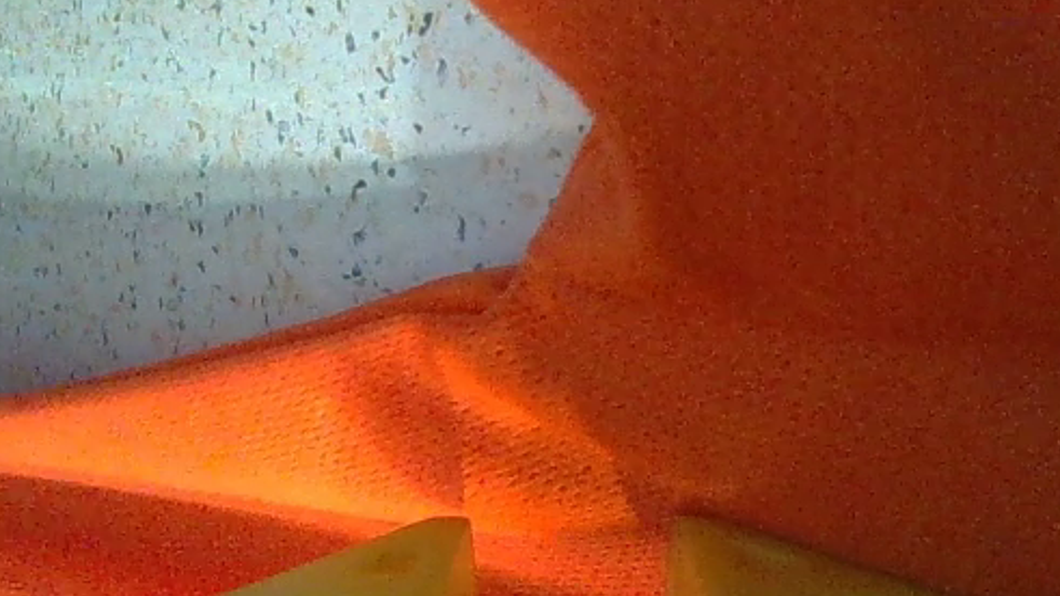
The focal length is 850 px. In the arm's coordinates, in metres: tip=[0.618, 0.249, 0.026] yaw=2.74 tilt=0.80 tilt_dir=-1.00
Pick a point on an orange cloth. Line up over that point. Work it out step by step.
Orange cloth: at (881, 286)
Going straight down, the gripper lands at: (606, 543)
Offset right in the image ≈ 0.031 m
Offset up in the image ≈ 0.031 m
Image right, in the arm's axes = (cos(yaw), sin(yaw)) = (cos(2.74), sin(2.74)) = (-0.920, 0.391)
Image up, in the arm's axes = (-sin(yaw), cos(yaw)) = (-0.391, -0.920)
Move = offset right × image right + offset up × image up = 0.031 × (-0.920, 0.391) + 0.031 × (-0.391, -0.920) = (-0.041, -0.016) m
Goal = tip + move = (0.618, 0.249) + (-0.041, -0.016) = (0.577, 0.233) m
Length of the move = √((-0.041)² + (-0.016)²) = 0.044 m
Lined up already (within 0.02 m)? 0.044 ≥ 0.02, so no
